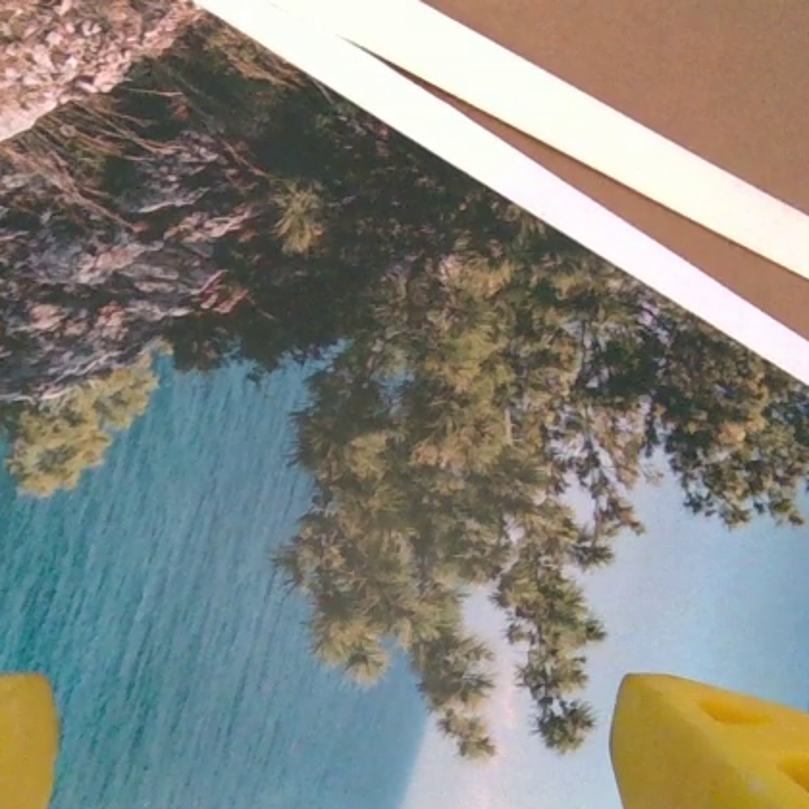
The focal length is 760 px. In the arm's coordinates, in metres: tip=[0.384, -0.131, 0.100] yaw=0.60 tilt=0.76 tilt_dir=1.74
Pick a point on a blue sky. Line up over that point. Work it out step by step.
Blue sky: at (705, 603)
Spot straight below the gripper: (197, 669)
Gap right in the image ≈ 0.150 m
Gap up in the image ≈ 0.015 m
Image right, in the arm's axes = (cos(yaw), sin(yaw)) = (cos(0.60), sin(0.60)) = (0.825, 0.565)
Image up, in the arm's axes = (-sin(yaw), cos(yaw)) = (-0.565, 0.825)
Move = gap right · image right + gap up · image up = 0.150 · (0.825, 0.565) + 0.015 · (-0.565, 0.825) = (0.115, 0.097) m
Target = tip + move = (0.384, -0.131) + (0.115, 0.097) = (0.499, -0.034) m
Length of the move = √(0.115² + 0.097²) = 0.150 m
Already lined up (within 0.02 m)? 0.150 ≥ 0.02, so no
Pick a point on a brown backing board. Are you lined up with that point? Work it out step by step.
Brown backing board: at (786, 76)
Spot straight below the gripper: (197, 669)
Gap right in the image ≈ 0.211 m
Gap up in the image ≈ 0.207 m
Image right, in the arm's axes = (cos(yaw), sin(yaw)) = (cos(0.60), sin(0.60)) = (0.825, 0.565)
Image up, in the arm's axes = (-sin(yaw), cos(yaw)) = (-0.565, 0.825)
Move = gap right · image right + gap up · image up = 0.211 · (0.825, 0.565) + 0.207 · (-0.565, 0.825) = (0.057, 0.290) m
Target = tip + move = (0.384, -0.131) + (0.057, 0.290) = (0.441, 0.159) m
Length of the move = √(0.057² + 0.290²) = 0.296 m
Lined up (within 0.02 m)? 0.296 ≥ 0.02, so no
